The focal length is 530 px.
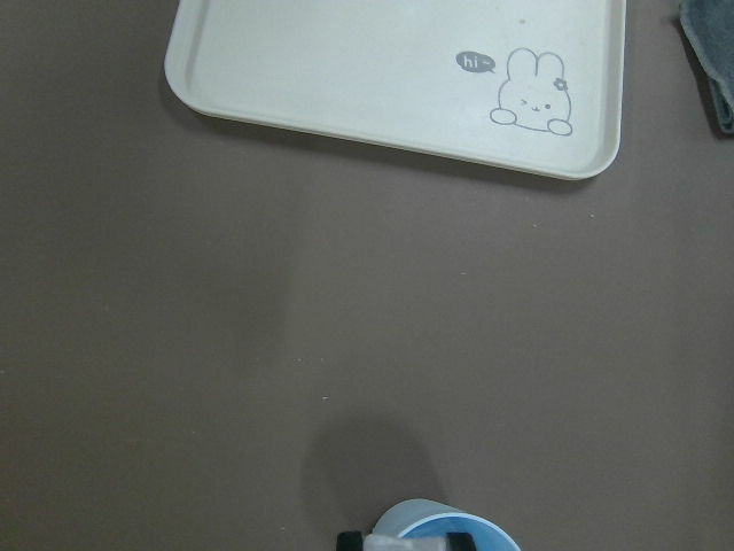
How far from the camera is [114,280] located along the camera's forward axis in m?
0.316

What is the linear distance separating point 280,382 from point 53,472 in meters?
0.131

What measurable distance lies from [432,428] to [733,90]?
32.0 cm

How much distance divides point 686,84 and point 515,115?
0.455ft

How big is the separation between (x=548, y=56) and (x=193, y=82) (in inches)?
9.68

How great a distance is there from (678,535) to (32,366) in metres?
0.395

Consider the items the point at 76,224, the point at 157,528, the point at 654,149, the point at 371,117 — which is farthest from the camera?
the point at 654,149

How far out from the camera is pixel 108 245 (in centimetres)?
32.0

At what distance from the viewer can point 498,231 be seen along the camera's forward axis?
1.150 ft

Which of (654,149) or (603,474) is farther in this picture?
(654,149)

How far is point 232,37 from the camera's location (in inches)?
13.95

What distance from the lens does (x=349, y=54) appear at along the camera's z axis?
362 millimetres

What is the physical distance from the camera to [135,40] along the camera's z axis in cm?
34.8

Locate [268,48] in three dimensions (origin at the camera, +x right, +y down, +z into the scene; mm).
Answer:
(-66, -153, 356)

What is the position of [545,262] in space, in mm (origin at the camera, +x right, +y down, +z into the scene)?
(117, -11, 350)

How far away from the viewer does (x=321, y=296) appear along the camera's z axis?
1.078 ft

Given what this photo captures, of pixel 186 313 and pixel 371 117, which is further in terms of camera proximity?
pixel 371 117

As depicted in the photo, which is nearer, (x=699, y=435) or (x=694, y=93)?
(x=699, y=435)

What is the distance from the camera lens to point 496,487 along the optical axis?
317 millimetres

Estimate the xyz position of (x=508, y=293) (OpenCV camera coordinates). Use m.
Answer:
(0.091, 0.009, 0.343)

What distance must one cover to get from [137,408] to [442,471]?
0.180m

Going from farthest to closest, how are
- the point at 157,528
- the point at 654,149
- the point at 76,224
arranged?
the point at 654,149
the point at 76,224
the point at 157,528

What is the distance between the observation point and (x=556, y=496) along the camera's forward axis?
320mm
